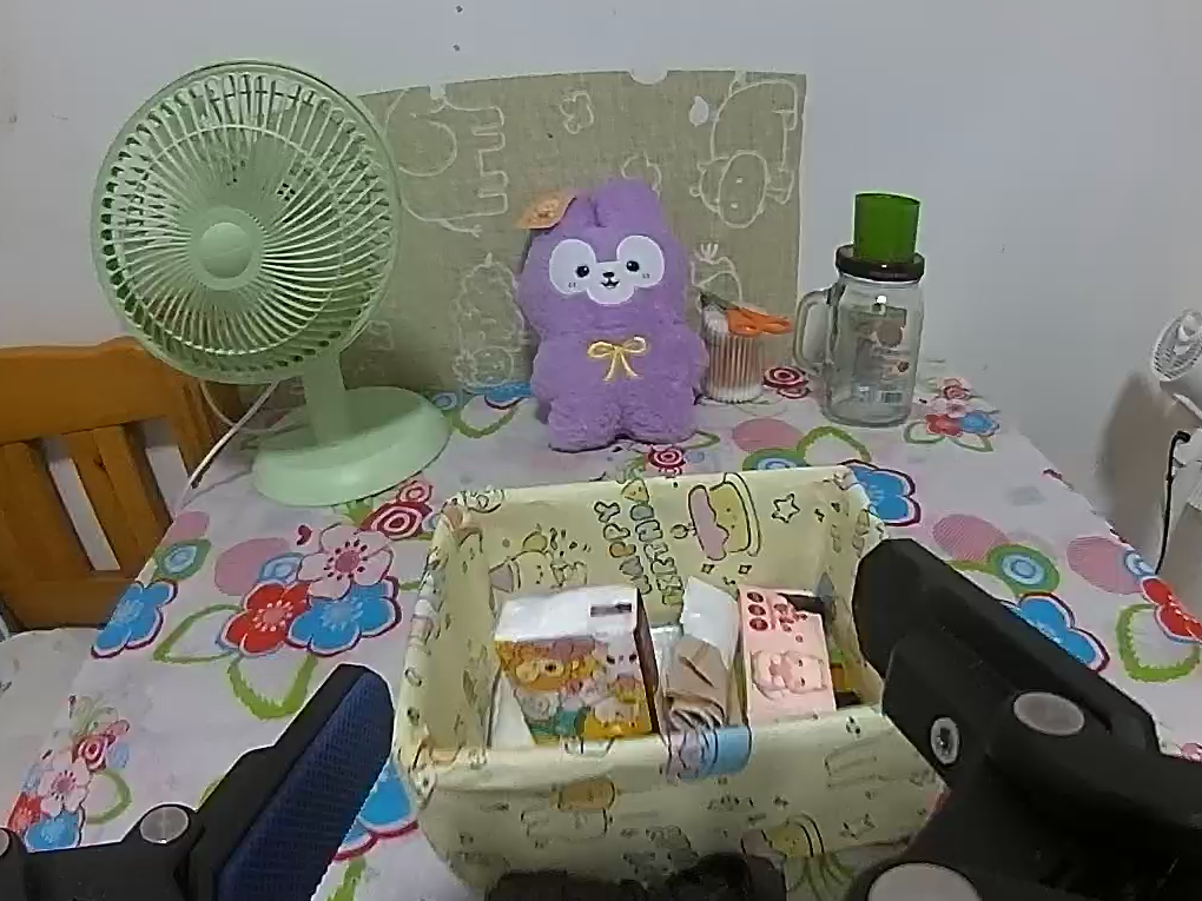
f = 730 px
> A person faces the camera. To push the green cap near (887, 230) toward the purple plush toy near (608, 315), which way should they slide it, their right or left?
right
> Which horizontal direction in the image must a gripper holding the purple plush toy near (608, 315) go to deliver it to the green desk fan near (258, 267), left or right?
left
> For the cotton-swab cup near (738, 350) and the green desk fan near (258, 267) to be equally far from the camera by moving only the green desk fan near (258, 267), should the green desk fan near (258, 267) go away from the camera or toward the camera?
away from the camera
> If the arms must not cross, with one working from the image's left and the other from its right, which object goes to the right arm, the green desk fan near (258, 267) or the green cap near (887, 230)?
the green cap
